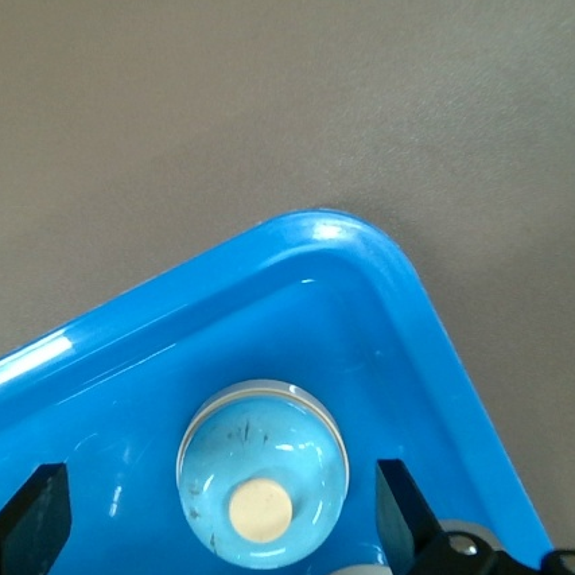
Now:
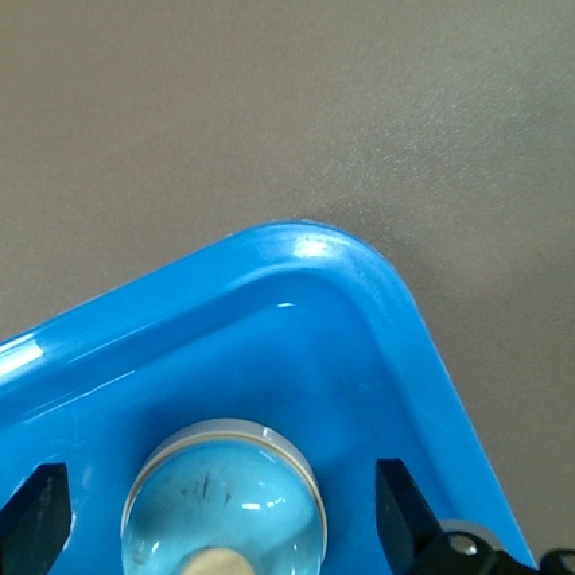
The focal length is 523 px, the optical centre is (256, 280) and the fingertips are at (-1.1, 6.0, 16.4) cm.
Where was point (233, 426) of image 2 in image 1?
[266, 384]
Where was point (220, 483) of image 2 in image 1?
[258, 429]
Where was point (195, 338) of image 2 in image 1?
[231, 312]
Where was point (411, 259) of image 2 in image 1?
[415, 238]
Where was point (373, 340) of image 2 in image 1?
[384, 310]
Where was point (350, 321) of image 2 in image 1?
[363, 292]
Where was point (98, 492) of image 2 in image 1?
[154, 443]
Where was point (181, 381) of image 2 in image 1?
[220, 349]
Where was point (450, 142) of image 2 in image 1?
[447, 134]
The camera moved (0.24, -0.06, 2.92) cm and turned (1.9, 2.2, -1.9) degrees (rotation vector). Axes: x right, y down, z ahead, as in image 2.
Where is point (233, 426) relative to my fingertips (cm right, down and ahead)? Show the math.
Same point in image 1: (266, 384)
Lens distortion: small
Without the rotation = (266, 384) rotated by (-1.9, -2.2, 1.9) degrees = (242, 402)
Shift in y = 402 - 426 = -24 px
Pixels from centre = 402 - 280 = 122 px
Depth = (focal length * move down - pixels from centre * move ahead) / shift = (523 * (-0.06) - 122 * 2.92) / (-24) = (-31.38 - 356.24) / (-24) = -387.62 / (-24) = 16.2 cm
Right of the camera = (x - centre x) * depth / focal length = (233 - 256) * 16.2 / 523 = -0.7 cm
Down from the camera = (y - centre y) * depth / focal length = (426 - 280) * 16.2 / 523 = 4.5 cm
From the fingertips = (right, down, depth) - fingertips = (-0.7, 4.5, 16.2) - (-1.1, 6.0, 16.4) = (0.4, -1.5, -0.2) cm
Between the fingers? maybe
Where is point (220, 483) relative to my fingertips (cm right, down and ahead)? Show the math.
Same point in image 1: (258, 429)
Lens distortion: small
Without the rotation = (258, 429) rotated by (-1.9, -2.2, 1.9) degrees = (233, 448)
Shift in y = 448 - 483 = -35 px
Pixels from centre = 448 - 280 = 168 px
Depth = (focal length * move down - pixels from centre * move ahead) / shift = (523 * (-0.06) - 168 * 2.92) / (-35) = (-31.38 - 490.56) / (-35) = -521.94 / (-35) = 14.9 cm
Right of the camera = (x - centre x) * depth / focal length = (220 - 256) * 14.9 / 523 = -1.0 cm
Down from the camera = (y - centre y) * depth / focal length = (483 - 280) * 14.9 / 523 = 5.8 cm
From the fingertips = (right, down, depth) - fingertips = (-1.0, 5.8, 14.9) - (-1.1, 6.0, 16.4) = (0.1, -0.2, -1.5) cm
Between the fingers? yes
